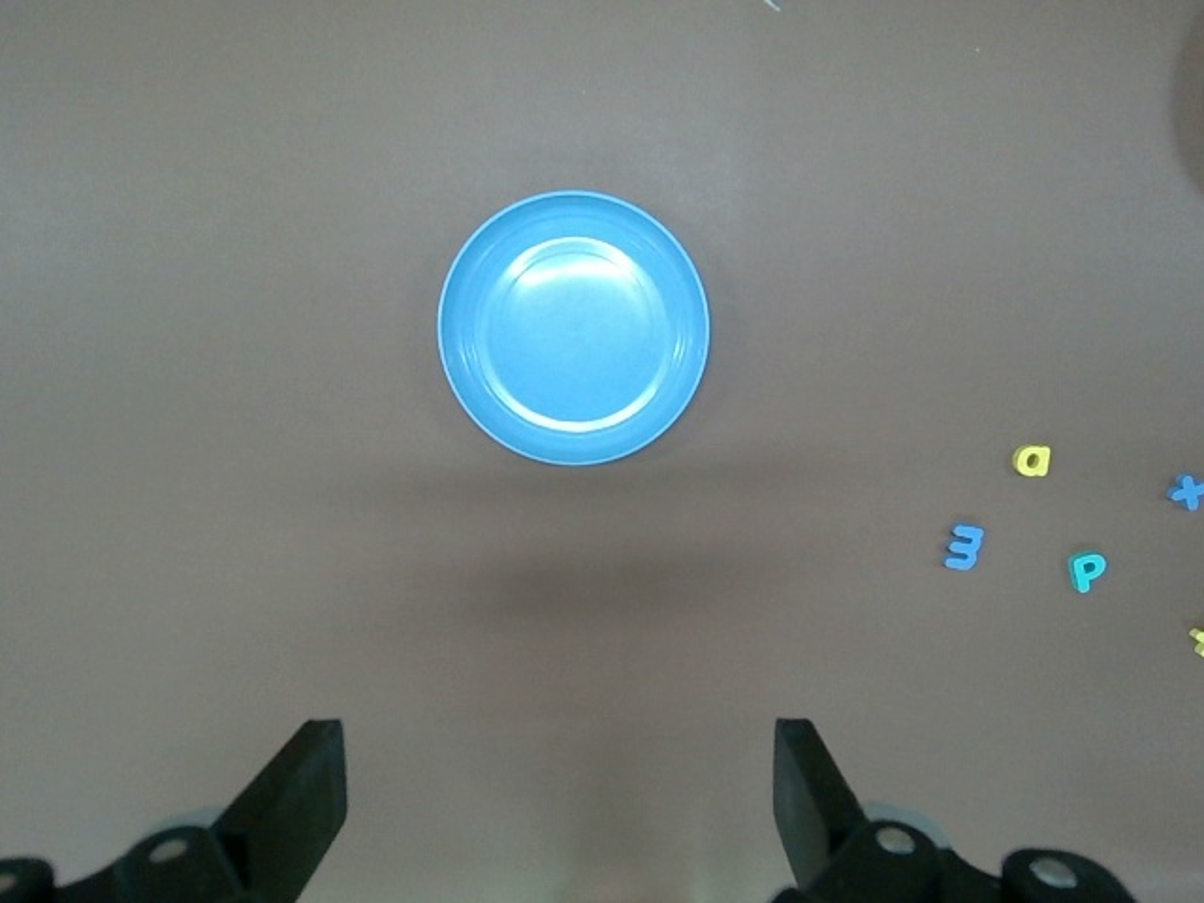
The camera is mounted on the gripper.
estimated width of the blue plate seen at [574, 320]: 19.6 cm
